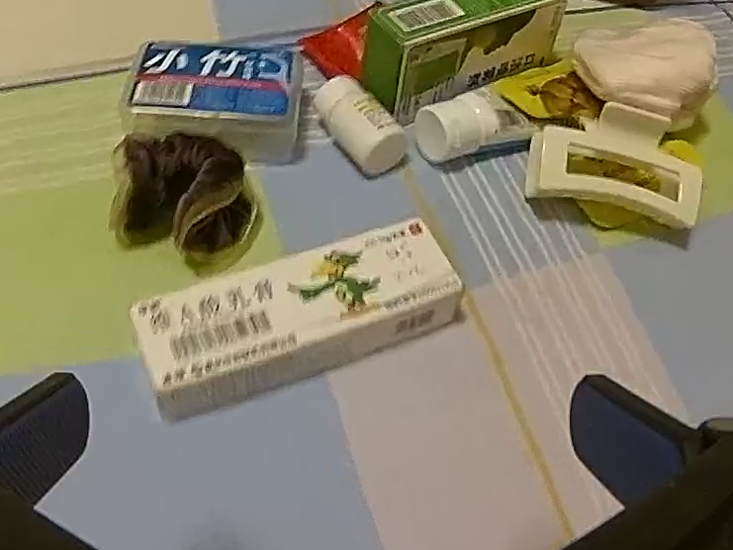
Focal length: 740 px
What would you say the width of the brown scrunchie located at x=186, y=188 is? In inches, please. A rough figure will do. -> about 2 inches
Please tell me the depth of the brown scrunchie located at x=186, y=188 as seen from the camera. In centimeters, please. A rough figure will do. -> about 31 centimeters
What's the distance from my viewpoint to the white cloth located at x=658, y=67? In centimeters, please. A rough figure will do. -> about 34 centimeters
